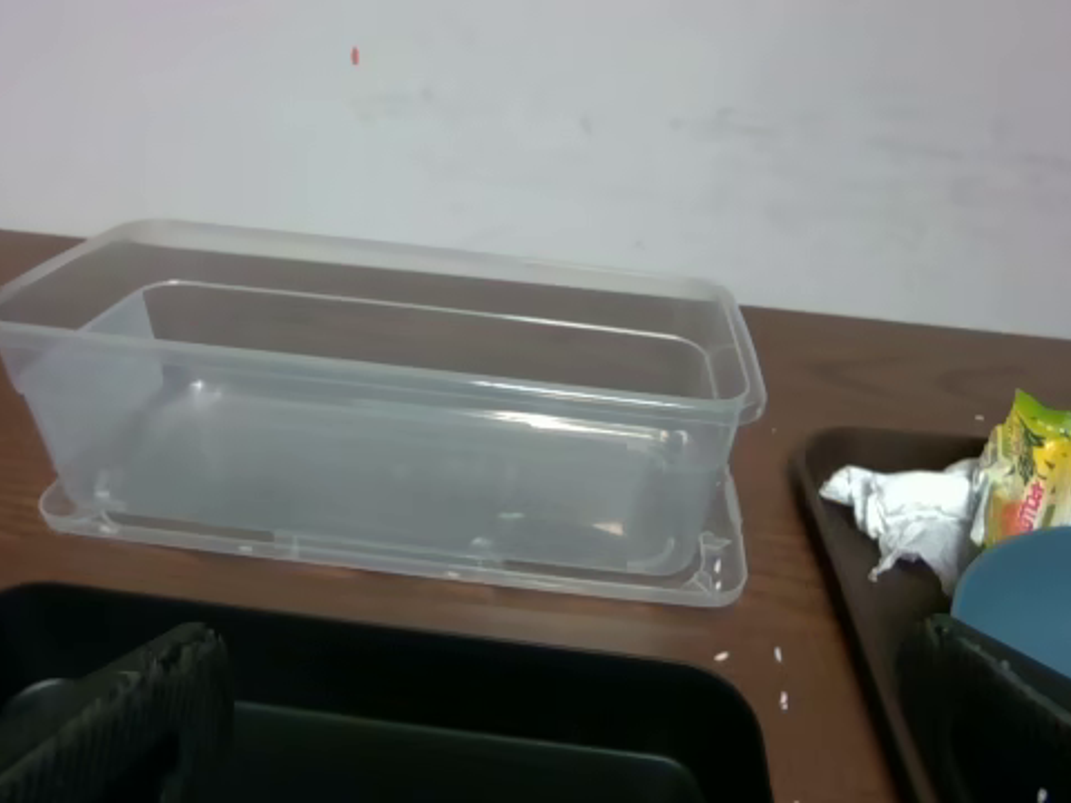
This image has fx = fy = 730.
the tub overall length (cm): 30
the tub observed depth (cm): 29
